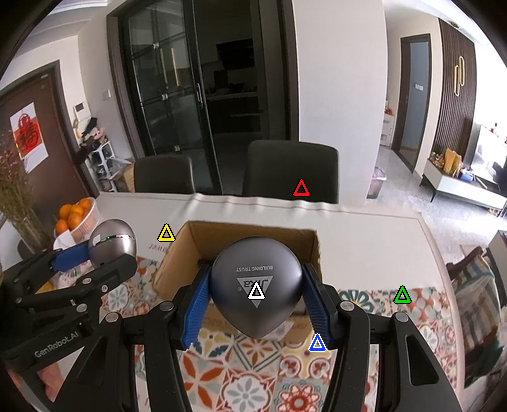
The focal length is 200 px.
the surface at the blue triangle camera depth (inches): 11.7
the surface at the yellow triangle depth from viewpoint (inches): 21.8
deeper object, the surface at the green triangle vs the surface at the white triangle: surface at the green triangle
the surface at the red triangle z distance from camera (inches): 29.1
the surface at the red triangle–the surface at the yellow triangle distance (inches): 20.3
